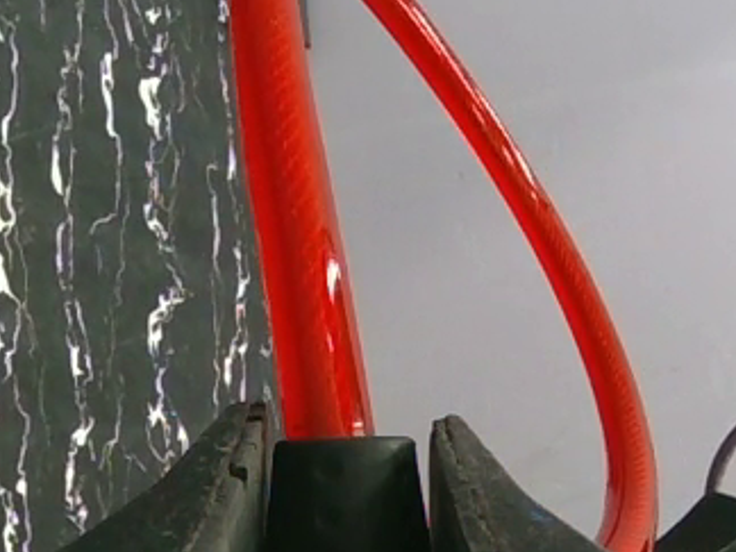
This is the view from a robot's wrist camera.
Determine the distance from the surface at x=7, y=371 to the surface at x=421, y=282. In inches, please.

17.8

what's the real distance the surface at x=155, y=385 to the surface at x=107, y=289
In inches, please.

2.9

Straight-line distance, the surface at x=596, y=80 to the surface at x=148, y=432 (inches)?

19.2

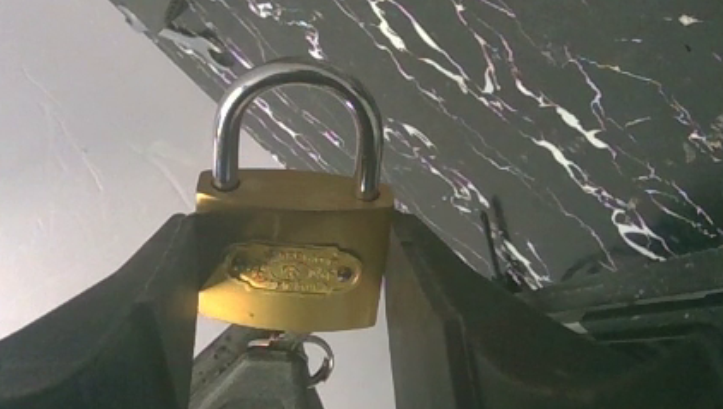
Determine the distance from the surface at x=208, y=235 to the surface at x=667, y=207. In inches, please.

11.1

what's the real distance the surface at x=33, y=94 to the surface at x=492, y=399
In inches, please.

31.0

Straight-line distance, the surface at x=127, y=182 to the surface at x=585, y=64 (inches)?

21.9

